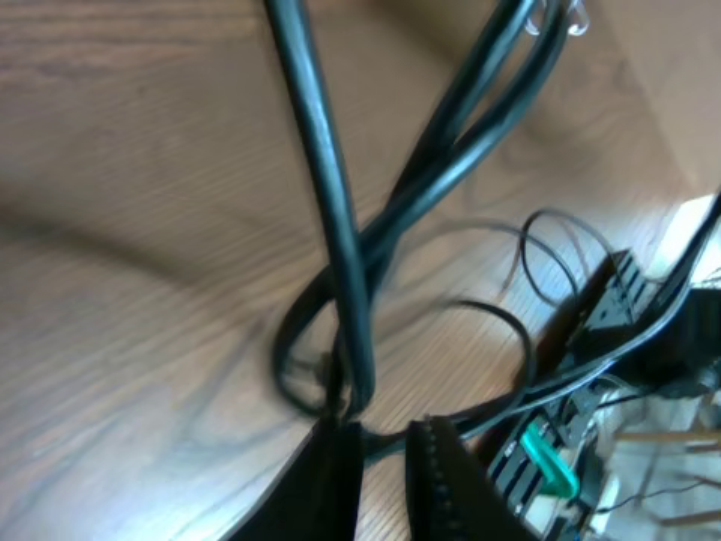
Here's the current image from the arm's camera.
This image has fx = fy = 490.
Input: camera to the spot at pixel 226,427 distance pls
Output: 11.9in.
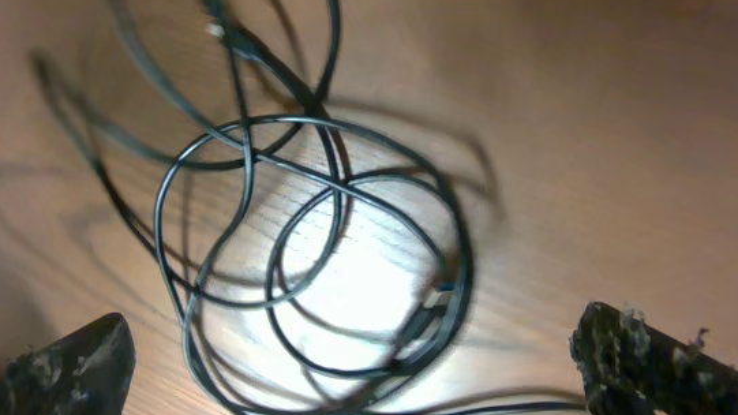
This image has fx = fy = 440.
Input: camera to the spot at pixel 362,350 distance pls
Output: 10.4in.
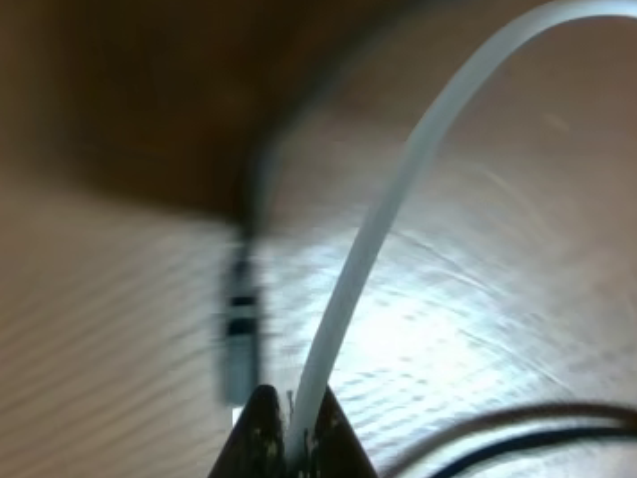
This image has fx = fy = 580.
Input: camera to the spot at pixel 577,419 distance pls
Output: 5.9in.
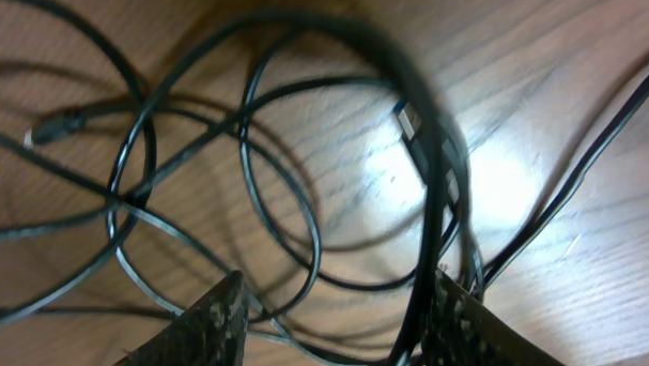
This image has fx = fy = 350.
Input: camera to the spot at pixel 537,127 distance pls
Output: 5.8in.
